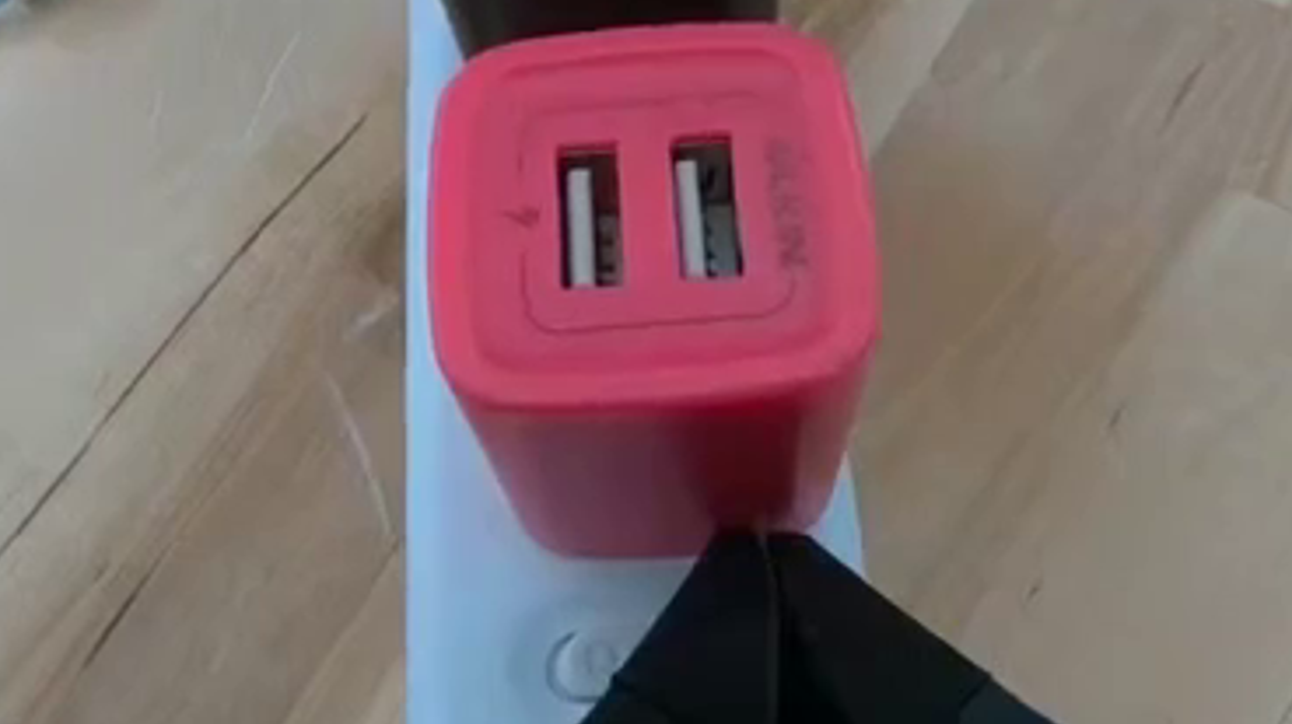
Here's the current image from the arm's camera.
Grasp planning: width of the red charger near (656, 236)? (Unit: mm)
34
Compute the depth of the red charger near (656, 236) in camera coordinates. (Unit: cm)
8.8
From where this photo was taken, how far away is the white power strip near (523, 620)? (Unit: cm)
12.0
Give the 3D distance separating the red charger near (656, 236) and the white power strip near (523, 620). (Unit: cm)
5.0
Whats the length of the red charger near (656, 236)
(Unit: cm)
4.9
